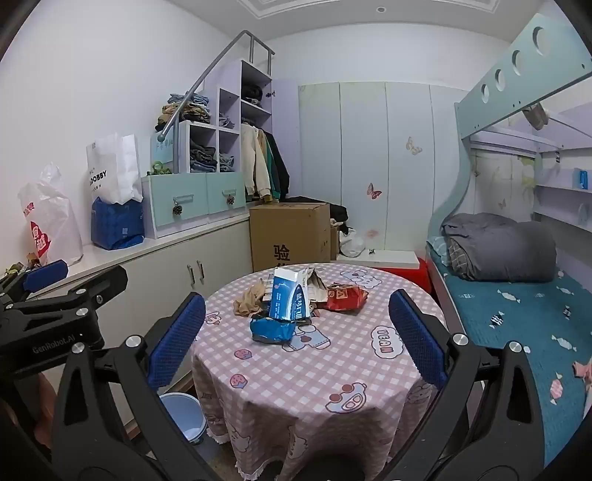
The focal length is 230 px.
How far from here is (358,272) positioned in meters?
0.691

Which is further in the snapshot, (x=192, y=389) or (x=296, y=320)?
(x=192, y=389)

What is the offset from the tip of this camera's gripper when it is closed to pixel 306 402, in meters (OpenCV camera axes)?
(0.012, 0.203, 0.118)

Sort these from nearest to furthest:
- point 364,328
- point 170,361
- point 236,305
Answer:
point 170,361, point 364,328, point 236,305

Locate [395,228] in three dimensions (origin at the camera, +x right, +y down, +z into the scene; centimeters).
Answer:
(84.0, 0.4, 181.9)

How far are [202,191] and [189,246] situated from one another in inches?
13.94

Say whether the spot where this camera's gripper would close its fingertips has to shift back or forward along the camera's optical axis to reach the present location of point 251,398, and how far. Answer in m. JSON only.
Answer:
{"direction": "forward", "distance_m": 0.123}

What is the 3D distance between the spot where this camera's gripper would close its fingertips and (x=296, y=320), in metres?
0.344

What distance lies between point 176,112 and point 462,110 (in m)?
1.996

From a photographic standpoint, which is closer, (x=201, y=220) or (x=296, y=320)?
(x=296, y=320)

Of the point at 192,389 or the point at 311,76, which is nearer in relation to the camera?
the point at 192,389

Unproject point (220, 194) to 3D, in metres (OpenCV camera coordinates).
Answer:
(-0.466, -0.205, 1.330)

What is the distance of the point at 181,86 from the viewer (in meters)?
1.265

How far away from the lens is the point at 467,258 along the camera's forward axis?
104.6 cm

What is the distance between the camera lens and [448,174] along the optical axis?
155.7 cm

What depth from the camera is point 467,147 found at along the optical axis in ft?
4.649

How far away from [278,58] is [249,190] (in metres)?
1.493

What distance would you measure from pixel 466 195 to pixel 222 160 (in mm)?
1933

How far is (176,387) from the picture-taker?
83.3cm

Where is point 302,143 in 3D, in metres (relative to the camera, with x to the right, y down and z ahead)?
(0.052, -0.756, 1.943)

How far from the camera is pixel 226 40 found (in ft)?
5.258

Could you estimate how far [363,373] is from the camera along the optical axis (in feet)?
0.960

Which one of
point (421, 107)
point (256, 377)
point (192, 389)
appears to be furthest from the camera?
point (421, 107)

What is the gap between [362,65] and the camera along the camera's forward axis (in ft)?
5.293

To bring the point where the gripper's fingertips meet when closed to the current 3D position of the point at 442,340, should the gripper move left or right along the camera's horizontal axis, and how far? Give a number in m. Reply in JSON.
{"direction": "right", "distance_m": 0.056}

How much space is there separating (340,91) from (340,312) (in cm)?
189.8

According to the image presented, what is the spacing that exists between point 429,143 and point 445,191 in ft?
1.360
